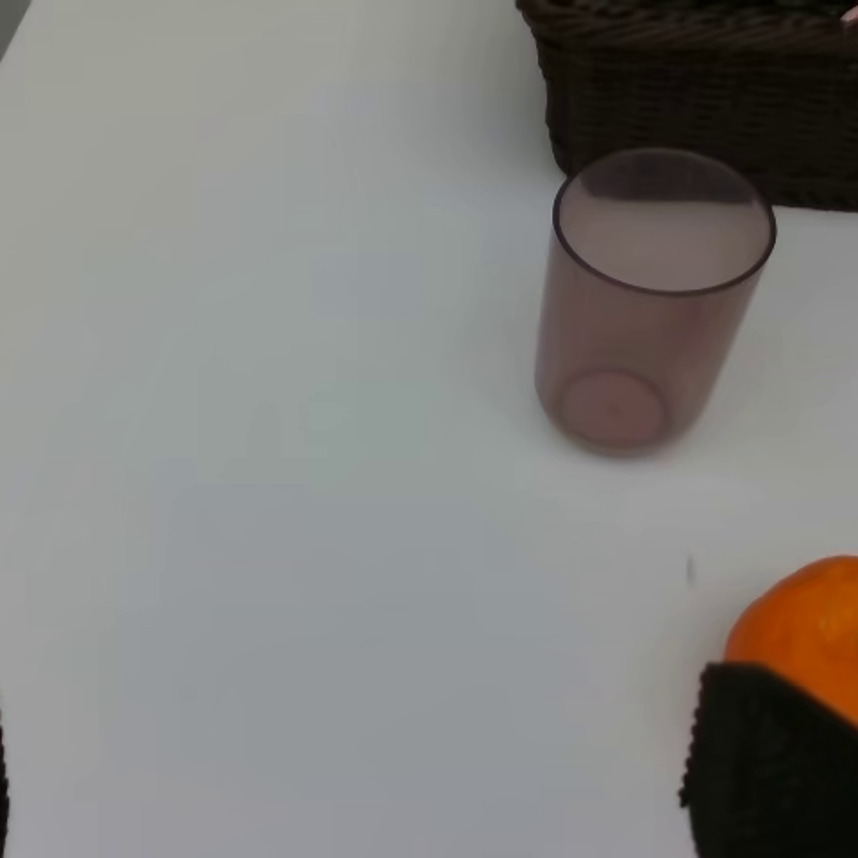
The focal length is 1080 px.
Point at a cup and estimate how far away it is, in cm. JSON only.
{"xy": [662, 242], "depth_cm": 39.1}
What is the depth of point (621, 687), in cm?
36.6
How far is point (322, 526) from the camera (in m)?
0.403
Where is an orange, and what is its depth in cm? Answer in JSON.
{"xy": [814, 630], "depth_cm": 31.9}
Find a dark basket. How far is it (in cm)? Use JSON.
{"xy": [758, 84], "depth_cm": 42.3}
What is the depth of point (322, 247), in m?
0.482
